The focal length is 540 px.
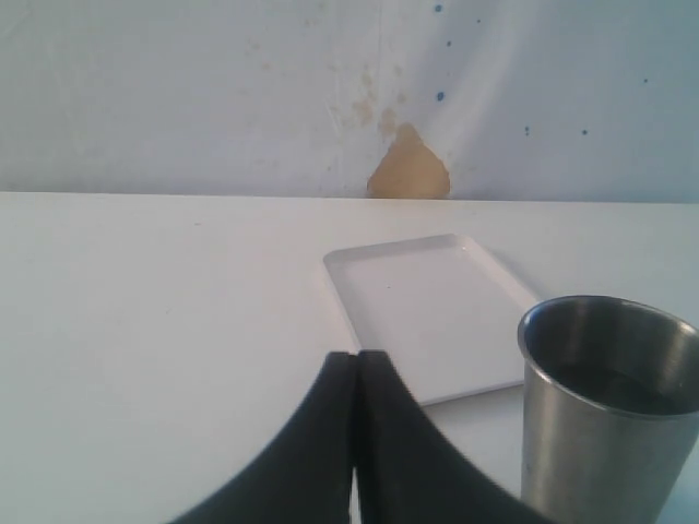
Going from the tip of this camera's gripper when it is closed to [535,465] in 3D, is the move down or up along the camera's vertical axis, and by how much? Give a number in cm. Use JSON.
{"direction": "down", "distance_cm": 7.9}

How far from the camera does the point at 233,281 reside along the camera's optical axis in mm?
565

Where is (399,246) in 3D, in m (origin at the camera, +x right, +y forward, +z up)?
(0.058, 0.614, -0.009)

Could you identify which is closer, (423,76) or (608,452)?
(608,452)

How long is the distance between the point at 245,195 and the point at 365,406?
71.0 cm

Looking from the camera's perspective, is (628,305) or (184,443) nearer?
(628,305)

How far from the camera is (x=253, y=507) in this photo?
2.44 inches

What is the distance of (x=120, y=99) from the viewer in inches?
28.58

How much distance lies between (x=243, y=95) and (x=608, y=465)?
621 mm

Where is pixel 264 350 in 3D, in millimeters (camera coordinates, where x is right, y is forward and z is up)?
(-71, 460, -97)

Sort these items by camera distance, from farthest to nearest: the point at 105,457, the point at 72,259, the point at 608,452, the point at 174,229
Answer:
the point at 174,229
the point at 72,259
the point at 105,457
the point at 608,452

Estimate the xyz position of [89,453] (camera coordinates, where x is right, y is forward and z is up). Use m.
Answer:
(-0.174, 0.364, -0.145)

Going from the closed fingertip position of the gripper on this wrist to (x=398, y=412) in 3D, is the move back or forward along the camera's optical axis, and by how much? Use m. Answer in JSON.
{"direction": "back", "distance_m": 0.031}

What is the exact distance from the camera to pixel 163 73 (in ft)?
2.326

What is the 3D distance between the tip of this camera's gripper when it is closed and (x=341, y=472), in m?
0.047

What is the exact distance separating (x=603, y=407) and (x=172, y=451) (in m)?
0.277

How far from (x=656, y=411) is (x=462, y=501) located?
25.4cm

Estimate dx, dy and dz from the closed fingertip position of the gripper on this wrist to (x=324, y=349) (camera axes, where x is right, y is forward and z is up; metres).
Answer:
(-0.022, 0.341, -0.064)

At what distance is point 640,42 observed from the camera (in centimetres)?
66.6

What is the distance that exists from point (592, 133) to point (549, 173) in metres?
0.072

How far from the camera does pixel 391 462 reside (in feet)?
0.244

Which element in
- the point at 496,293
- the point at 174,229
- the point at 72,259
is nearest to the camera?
the point at 496,293

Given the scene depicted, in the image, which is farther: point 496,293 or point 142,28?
point 142,28

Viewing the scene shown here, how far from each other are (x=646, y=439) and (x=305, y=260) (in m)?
0.425

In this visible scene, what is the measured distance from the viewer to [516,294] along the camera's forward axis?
0.528 meters

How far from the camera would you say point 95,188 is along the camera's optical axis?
0.789m

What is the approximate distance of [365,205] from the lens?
74.7 centimetres
